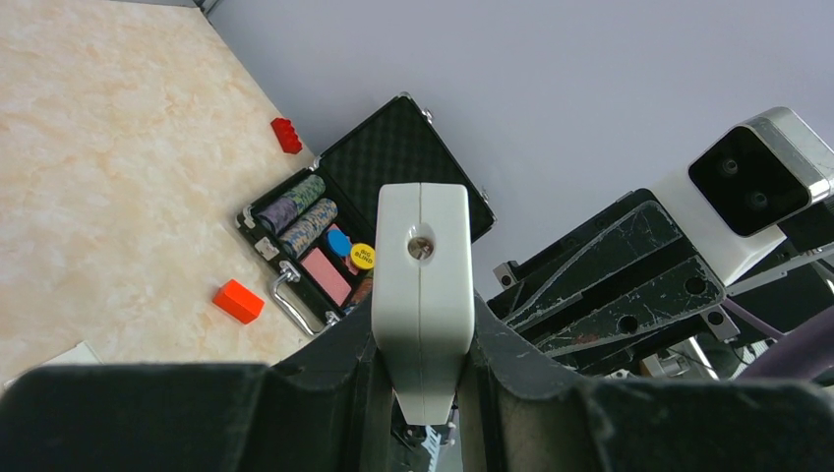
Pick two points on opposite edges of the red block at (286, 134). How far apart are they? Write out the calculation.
True size ≈ 7.0 cm
Edge pixels: (278, 118), (295, 153)
Apparent size = √((295 - 278)² + (153 - 118)²) = 39 px
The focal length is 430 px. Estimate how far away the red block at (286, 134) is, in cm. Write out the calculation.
Depth = focal length × true size / apparent size = 430 × 7.0 / 39 = 77.2 cm
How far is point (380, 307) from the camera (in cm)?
8.4
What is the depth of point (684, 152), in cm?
76.7
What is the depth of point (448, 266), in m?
0.084
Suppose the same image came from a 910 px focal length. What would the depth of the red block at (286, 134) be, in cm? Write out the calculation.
Depth = focal length × true size / apparent size = 910 × 7.0 / 39 = 163.3 cm
